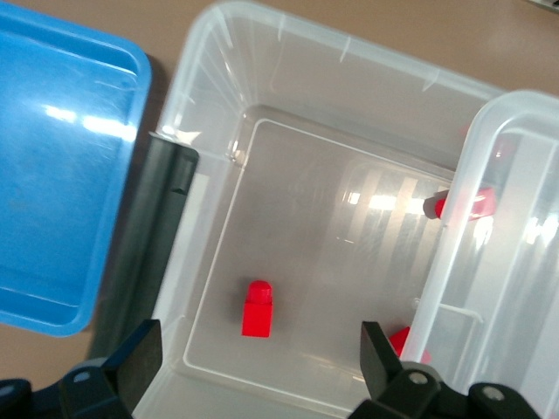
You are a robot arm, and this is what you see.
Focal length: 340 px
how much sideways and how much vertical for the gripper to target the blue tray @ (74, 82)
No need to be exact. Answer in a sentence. The move is 22 cm left and 19 cm up.
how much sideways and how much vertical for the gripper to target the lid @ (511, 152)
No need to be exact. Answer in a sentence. Translate 17 cm right and 10 cm up.
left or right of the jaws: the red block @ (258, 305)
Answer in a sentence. The answer is left.
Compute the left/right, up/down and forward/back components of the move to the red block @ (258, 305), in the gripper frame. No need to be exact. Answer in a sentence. In gripper coordinates, the offset from the fingertips to the red block @ (258, 305) is 1 cm left, 5 cm down and 19 cm forward.
